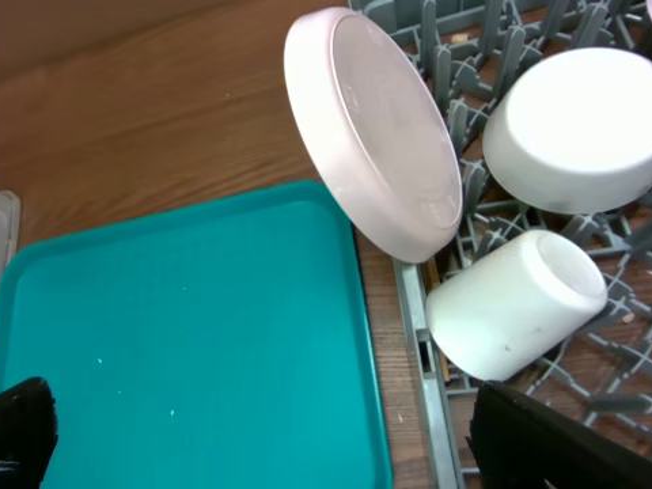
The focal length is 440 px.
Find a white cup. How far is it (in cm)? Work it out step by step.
Pixel: (505, 310)
Opposite edges: (444, 352), (586, 254)
Span in the image = √((586 - 444)² + (352 - 254)²) = 173 px
True span ≈ 10.0 cm
Depth = focal length · true span / span in the image = 440 · 10.0 / 173 = 25.4 cm
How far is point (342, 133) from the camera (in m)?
0.23
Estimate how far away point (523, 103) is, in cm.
30.0
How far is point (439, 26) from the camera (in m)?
0.43
